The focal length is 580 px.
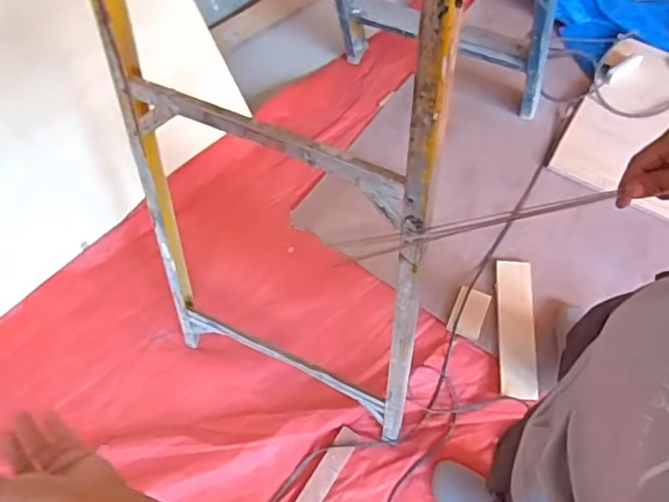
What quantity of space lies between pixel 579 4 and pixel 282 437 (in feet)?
4.680

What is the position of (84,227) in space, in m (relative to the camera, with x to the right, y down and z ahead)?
(-0.615, -0.059, 1.434)

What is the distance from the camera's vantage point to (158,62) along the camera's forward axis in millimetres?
1480

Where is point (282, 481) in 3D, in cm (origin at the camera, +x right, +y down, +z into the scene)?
(-11.8, 51.7, 131.1)

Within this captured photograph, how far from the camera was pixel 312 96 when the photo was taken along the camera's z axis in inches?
67.20

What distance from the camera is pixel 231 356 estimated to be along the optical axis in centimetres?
138.2

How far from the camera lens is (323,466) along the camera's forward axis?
1.271m

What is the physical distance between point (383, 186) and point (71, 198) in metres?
0.972

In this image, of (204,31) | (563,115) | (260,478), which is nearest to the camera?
(260,478)

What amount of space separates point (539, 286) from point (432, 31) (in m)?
1.106

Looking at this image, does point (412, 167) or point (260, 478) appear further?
point (260, 478)

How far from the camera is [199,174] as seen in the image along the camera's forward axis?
152.7 centimetres

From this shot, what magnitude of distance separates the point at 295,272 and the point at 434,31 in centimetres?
99.7

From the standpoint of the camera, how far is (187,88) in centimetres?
156.4

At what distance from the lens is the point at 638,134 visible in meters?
1.505

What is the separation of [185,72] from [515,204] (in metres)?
0.918

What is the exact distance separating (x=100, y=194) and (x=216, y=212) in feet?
0.922

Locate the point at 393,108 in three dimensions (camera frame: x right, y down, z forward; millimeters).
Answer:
(158, -383, 1571)

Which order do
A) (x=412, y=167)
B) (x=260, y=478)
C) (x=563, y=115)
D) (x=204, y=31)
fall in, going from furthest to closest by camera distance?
(x=563, y=115), (x=204, y=31), (x=260, y=478), (x=412, y=167)

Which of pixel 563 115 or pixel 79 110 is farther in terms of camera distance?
pixel 563 115

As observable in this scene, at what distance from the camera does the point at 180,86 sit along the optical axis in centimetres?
155.3

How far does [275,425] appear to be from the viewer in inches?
51.29
